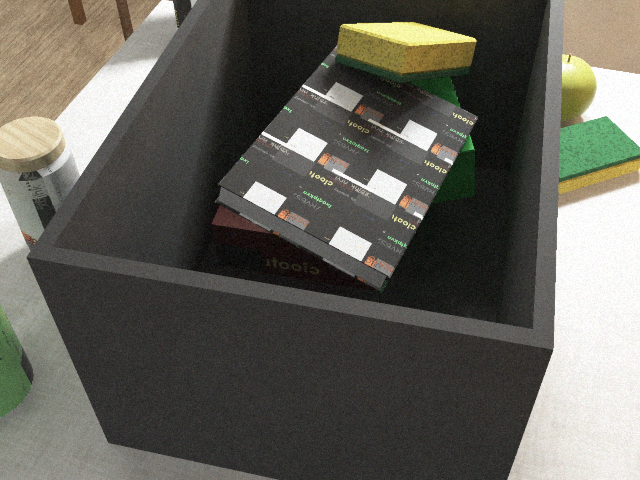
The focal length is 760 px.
- Which is at less depth: the surface at <108, 274> or the book at pixel <349, 168>?
a) the surface at <108, 274>
b) the book at pixel <349, 168>
- a)
- The sponge at pixel <595, 154> — depth?
a) 22.3 cm
b) 42.2 cm
c) 11.8 cm
d) 79.7 cm
- d)
- Let me know the depth of the jar at pixel <35, 172>.
a) 64.2 cm
b) 101.8 cm
c) 40.5 cm
d) 161.4 cm
- a)
- The surface at <231, 318> — depth?
a) 226.0 cm
b) 76.2 cm
c) 44.3 cm
d) 131.3 cm
- c)
- Can you tell how far the surface at <15, 416> is from the camera?
a) 33.1 cm
b) 62.4 cm
- b)
- From this vantage point, how far off is the surface at <235, 351>?
a) 173.5 cm
b) 90.0 cm
c) 46.7 cm
d) 24.2 cm
- c)
